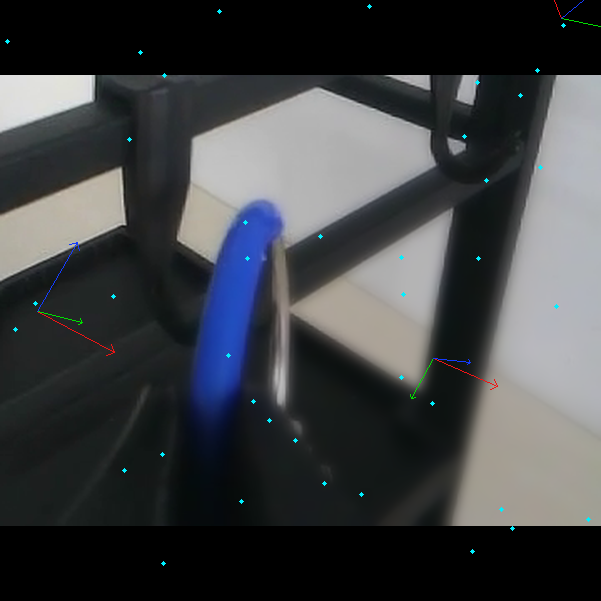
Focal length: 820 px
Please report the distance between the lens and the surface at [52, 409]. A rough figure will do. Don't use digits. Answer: seven inches
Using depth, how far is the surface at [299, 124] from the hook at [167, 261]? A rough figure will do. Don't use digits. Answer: twenty-four inches
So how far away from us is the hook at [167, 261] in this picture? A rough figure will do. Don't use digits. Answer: seven inches
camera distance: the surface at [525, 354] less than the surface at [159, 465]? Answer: no
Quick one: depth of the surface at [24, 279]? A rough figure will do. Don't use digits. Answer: eighteen inches
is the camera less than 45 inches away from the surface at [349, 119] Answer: yes
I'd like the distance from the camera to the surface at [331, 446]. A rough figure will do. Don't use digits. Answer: fifteen inches
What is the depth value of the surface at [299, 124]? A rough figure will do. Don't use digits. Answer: thirty inches
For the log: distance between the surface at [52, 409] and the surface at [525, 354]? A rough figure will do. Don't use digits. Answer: twenty-two inches
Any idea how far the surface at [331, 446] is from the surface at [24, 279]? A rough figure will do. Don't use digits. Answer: eight inches
